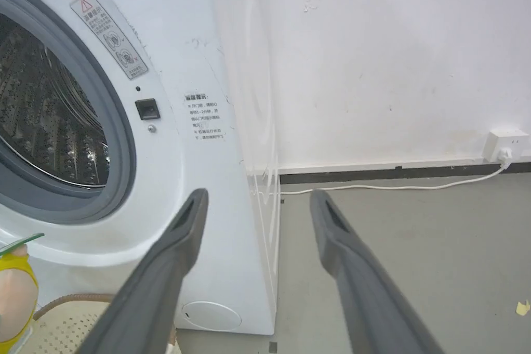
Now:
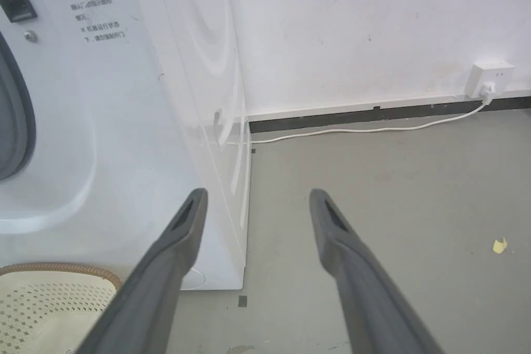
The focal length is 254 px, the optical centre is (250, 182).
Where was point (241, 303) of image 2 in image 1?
[271, 349]
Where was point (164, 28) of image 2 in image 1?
[244, 127]
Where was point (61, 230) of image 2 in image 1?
[128, 266]
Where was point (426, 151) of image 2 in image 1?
[448, 210]
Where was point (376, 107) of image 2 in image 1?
[398, 167]
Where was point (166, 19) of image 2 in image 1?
[245, 121]
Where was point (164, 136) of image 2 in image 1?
[234, 200]
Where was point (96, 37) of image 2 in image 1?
[203, 137]
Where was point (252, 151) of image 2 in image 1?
[281, 201]
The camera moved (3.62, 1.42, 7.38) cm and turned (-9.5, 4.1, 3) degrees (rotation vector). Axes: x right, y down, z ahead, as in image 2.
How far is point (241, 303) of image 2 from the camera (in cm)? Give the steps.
Match in image 1: (271, 349)
Lens distortion: small
With the camera's turn undone = (271, 349) rotated by (9.5, -4.1, -3) degrees = (259, 293)
Parallax in x = 259 - 241 = 18 px
Pixels from centre = 259 - 250 = 9 px
Depth = (focal length * move right - pixels from centre * move ahead) / parallax = (254 * 3.62 - 9 * 7.38) / 18 = (919.48 - 66.42) / 18 = 853.06 / 18 = 47.4 cm
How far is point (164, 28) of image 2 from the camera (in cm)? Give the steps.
Match in image 1: (244, 127)
Lens distortion: small
With the camera's turn undone = (244, 127) rotated by (9.5, -4.1, -3) degrees = (221, 81)
Parallax in x = 221 - 164 = 57 px
Pixels from centre = 221 - 250 = -29 px
Depth = (focal length * move right - pixels from centre * move ahead) / parallax = (254 * 3.62 - (-29) * 7.38) / 57 = (919.48 - (-214.02)) / 57 = 1133.5 / 57 = 19.9 cm
